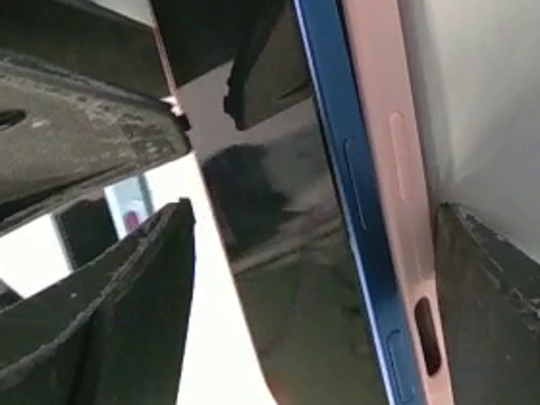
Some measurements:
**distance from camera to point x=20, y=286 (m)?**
I'd estimate 0.475 m.

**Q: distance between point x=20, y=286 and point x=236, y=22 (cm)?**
Somewhere around 37.7 cm.

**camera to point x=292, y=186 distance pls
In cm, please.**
Somewhere near 14.9 cm.

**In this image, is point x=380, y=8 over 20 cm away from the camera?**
no

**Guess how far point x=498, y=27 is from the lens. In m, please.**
Close to 0.121 m.

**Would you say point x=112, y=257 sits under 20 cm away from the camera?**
yes

